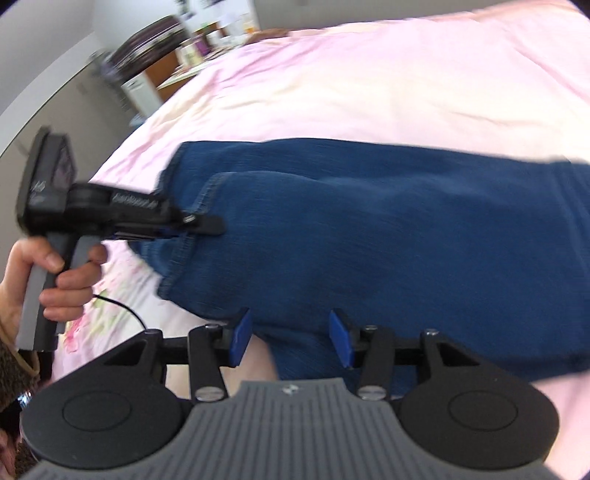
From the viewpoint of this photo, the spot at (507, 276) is 15.3 centimetres away.
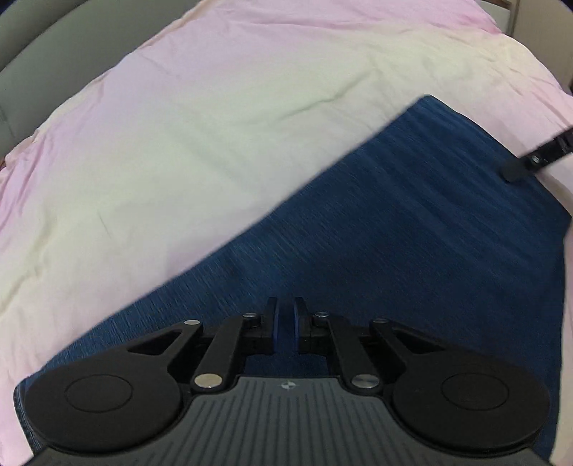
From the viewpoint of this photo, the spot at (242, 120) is 23.4 centimetres away.
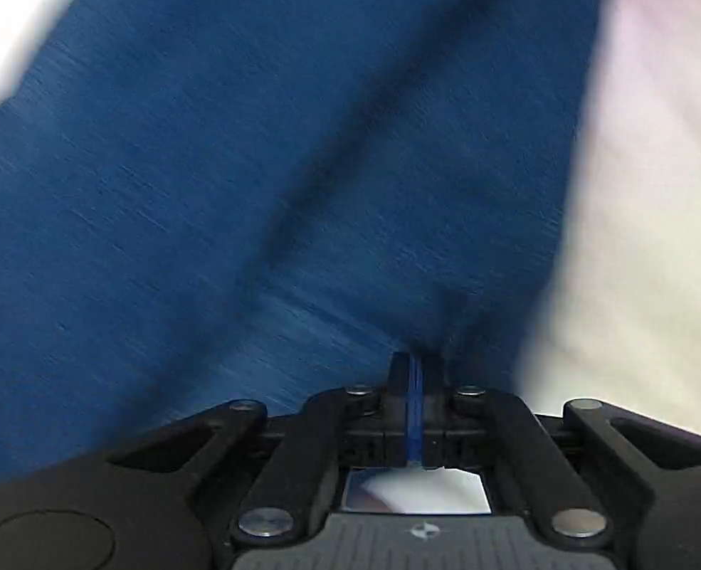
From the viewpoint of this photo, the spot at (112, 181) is 17.9 centimetres away.
